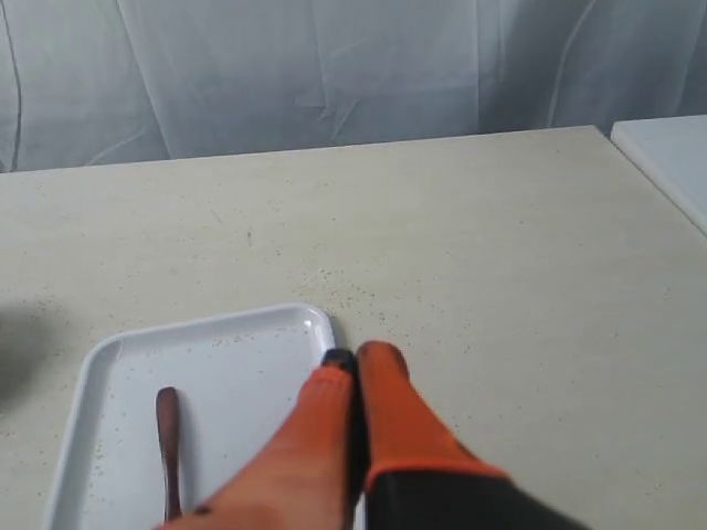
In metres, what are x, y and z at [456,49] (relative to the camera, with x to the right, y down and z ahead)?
(0.145, -0.267, 0.758)

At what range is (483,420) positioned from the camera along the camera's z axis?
38.4 cm

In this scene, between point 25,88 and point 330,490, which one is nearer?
point 330,490

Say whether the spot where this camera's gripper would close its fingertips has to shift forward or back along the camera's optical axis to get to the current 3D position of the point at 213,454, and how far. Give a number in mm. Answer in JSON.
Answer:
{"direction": "forward", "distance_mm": 252}

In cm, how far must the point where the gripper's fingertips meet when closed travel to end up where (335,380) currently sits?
2.3

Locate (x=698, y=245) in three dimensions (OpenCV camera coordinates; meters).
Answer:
(0.329, 0.003, 0.521)

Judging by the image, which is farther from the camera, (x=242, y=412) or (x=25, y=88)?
(x=25, y=88)

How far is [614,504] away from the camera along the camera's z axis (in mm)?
334

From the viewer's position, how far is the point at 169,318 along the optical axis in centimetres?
47.9

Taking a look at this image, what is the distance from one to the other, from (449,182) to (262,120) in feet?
1.040

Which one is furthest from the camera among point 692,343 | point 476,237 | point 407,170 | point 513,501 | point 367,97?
point 367,97

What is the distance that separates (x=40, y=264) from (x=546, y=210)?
1.705 ft

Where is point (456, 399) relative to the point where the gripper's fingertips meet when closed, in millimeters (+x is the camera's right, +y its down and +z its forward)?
(75, 81, 279)

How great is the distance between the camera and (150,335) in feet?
1.480

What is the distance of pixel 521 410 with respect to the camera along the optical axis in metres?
0.389

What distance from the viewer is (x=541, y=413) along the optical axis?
1.269 ft

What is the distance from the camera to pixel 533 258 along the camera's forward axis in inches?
20.36

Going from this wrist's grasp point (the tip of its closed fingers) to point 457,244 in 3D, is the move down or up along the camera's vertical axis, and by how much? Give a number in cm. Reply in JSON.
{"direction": "up", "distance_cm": 3.1}

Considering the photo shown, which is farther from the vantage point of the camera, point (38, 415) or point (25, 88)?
point (25, 88)

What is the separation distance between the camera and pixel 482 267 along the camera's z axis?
20.12 inches

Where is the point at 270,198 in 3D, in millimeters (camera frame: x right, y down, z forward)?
(-94, -50, 624)

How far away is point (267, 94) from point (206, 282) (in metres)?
0.362

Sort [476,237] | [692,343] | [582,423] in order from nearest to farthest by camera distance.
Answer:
1. [582,423]
2. [692,343]
3. [476,237]

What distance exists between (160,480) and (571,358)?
30.9 centimetres

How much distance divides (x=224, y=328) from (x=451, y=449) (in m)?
0.403

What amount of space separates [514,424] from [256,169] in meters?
0.434

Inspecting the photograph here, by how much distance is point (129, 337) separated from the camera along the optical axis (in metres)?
0.449
